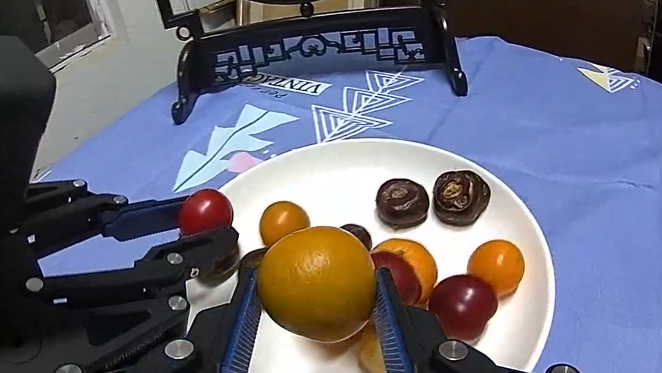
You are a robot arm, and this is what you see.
1. To reach the black carved stand at (406, 35) in this image, which way should the blue cloth at (619, 180) go vertically?
Up.
2. Is the black carved stand at (406, 35) to the left or right of the blue cloth at (619, 180) in the image?
Left.
3. Measured from the camera, is the blue cloth at (619, 180) closer or farther than the dull orange fruit at (317, 286)?
Farther.
4. I need the dull orange fruit at (317, 286) at the blue cloth at (619, 180). Do I move it left or right in the picture?
Right.
5. Is the dull orange fruit at (317, 286) broader than 84mm?
No.
6. Looking at the blue cloth at (619, 180), would the black carved stand at (406, 35) have to come closer to the camera or go farther from it to end up there?
Closer.
7. To reach the dull orange fruit at (317, 286), which vertical direction in the picture must the blue cloth at (619, 180) travel?
Down.
